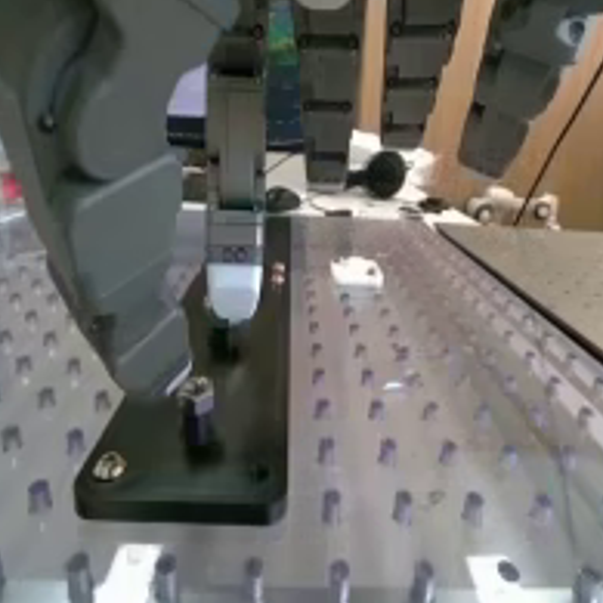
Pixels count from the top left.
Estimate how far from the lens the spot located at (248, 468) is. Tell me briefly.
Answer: 14.5 cm, roughly.
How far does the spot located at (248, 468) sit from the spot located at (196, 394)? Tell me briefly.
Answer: Best guess: 2.8 cm.
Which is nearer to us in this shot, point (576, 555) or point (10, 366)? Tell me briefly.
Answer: It looks like point (576, 555) is nearer.
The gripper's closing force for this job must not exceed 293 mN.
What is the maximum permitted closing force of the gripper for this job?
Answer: The maximum permitted closing force is 293 mN.
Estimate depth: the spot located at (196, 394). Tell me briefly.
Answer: Around 15.3 cm.
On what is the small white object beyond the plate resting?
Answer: On the surface with the grid of holes.
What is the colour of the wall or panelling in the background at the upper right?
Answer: Light brown.
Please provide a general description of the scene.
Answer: Grey robotic fingers reach down over a flat plate with metal hardware on it, which rests on a surface covered with a regular grid of holes. A small white object lies farther along the surface. In the background, a cluttered white desk stands before a wood-toned backdrop.
